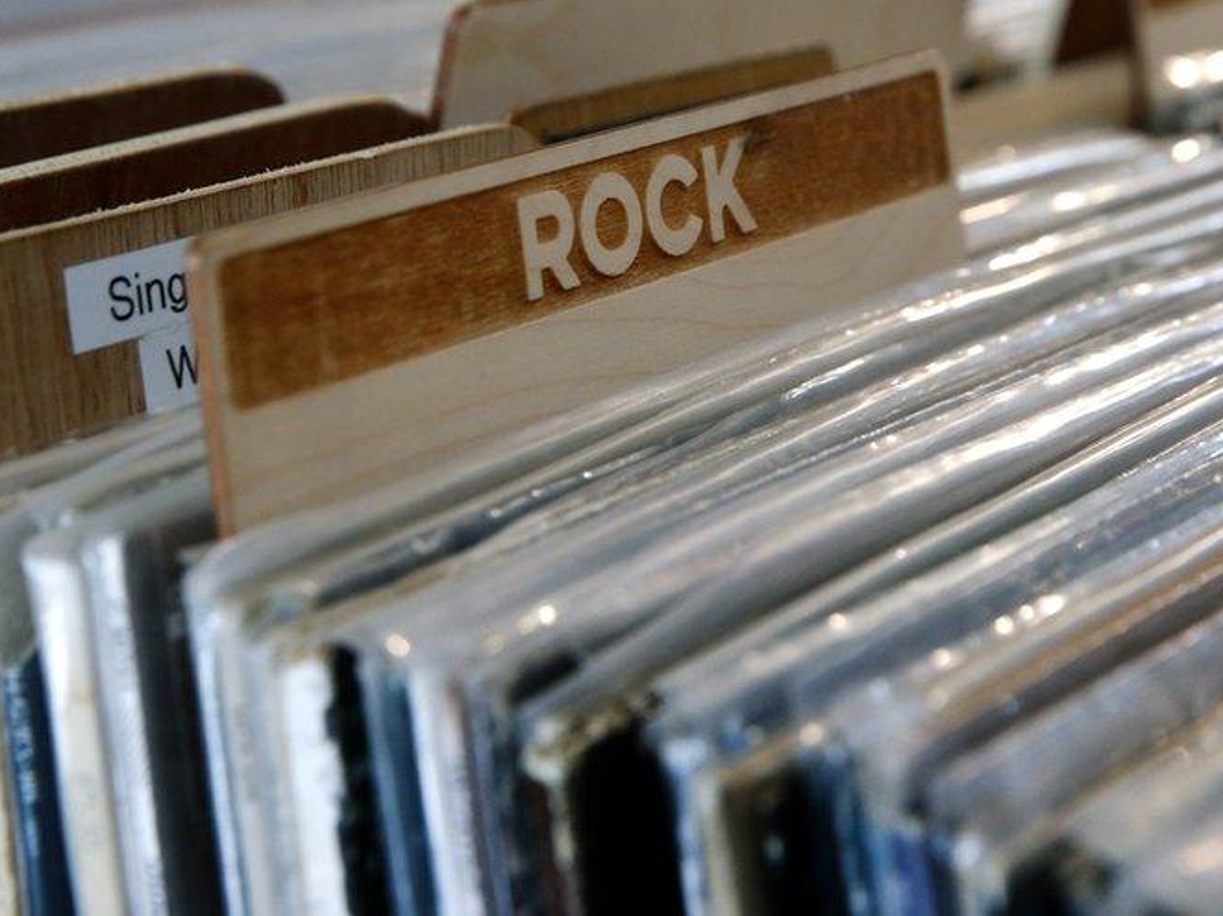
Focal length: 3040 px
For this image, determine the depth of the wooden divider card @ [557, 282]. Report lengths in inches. 23.5in
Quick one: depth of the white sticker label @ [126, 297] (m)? 0.596m
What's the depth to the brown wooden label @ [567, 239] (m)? 0.594m
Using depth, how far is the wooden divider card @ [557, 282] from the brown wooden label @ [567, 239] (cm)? 0.9cm
